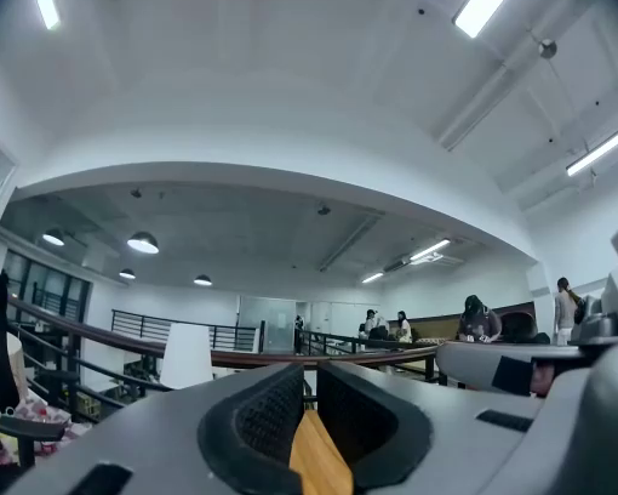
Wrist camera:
Which is at less depth: the spot at <150, 200> or the spot at <272, 119>?
Answer: the spot at <272, 119>
I need to know: is the spot at <265, 126> nearer the camera than the spot at <222, 339> is? (Y/N)
Answer: Y
Distance of the spot at <263, 314> from the lens? Answer in centimetres.
Answer: It's about 668 centimeters away.
